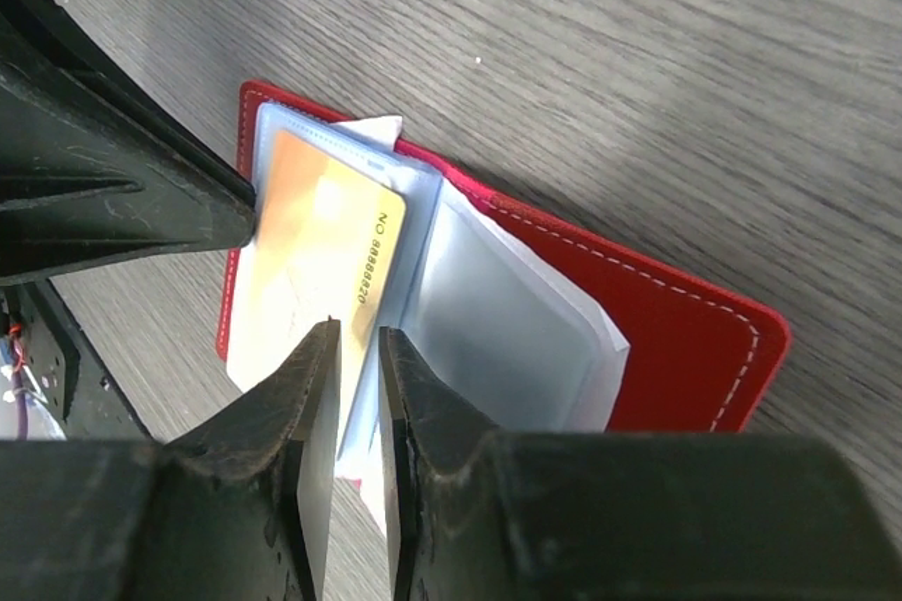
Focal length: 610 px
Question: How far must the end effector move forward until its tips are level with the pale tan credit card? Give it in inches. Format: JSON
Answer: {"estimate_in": 1.1}

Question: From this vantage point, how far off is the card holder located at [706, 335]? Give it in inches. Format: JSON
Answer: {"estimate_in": 4.2}

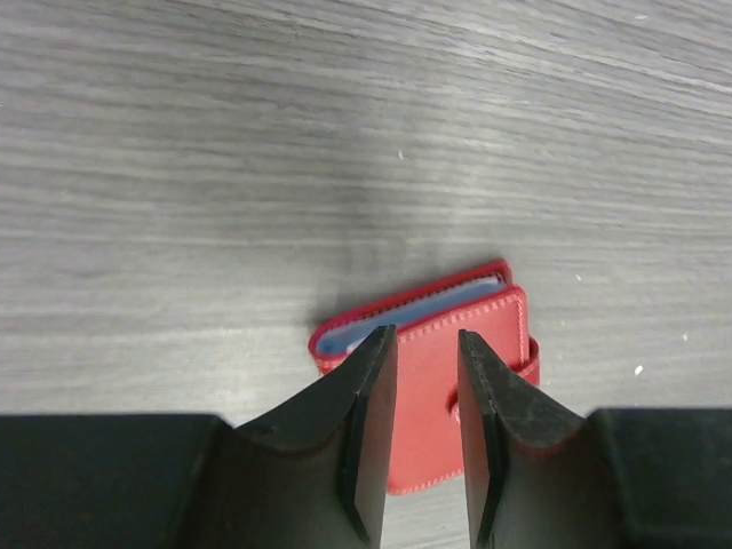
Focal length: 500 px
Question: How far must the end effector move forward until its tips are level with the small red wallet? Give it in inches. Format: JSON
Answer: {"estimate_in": 0.8}

